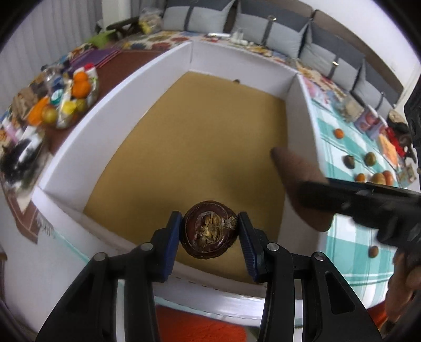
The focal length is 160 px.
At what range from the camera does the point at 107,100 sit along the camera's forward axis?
0.178 m

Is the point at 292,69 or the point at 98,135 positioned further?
the point at 292,69

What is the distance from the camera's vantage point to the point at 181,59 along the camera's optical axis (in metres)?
0.328

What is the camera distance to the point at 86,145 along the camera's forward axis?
0.555 feet

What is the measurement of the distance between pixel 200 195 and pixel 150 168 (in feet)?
0.286

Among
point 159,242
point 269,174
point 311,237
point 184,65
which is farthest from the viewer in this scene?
point 184,65

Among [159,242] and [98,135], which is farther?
[98,135]

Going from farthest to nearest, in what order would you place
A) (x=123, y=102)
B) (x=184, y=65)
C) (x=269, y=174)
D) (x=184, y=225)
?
(x=184, y=65)
(x=269, y=174)
(x=123, y=102)
(x=184, y=225)

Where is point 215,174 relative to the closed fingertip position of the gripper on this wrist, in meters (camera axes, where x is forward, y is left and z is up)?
(0.119, -0.011, 0.034)

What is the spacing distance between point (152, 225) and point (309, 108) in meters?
0.311

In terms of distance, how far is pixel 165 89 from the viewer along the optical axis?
0.329 metres

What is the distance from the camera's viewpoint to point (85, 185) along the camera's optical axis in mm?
188

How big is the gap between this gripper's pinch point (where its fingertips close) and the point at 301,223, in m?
0.122

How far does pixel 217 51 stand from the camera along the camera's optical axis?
0.338m

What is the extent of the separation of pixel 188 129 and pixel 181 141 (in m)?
0.032

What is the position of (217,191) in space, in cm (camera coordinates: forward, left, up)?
(23.6, -1.3, -2.6)

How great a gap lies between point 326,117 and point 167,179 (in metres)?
0.521

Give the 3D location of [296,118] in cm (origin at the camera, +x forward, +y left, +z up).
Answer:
(28.3, -17.9, 11.4)

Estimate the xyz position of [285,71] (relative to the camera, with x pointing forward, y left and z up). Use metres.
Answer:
(0.319, -0.195, 0.262)

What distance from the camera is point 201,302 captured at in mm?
88

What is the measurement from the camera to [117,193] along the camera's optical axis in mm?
212

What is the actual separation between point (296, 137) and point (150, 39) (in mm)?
1142

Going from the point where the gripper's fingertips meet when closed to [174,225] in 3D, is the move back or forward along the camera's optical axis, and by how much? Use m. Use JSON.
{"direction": "back", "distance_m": 0.035}

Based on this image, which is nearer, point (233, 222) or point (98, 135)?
point (233, 222)

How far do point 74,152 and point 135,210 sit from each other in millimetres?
116

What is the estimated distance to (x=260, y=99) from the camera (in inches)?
14.43

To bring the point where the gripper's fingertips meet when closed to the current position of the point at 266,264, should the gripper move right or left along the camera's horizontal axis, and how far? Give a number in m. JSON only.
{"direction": "right", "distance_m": 0.029}
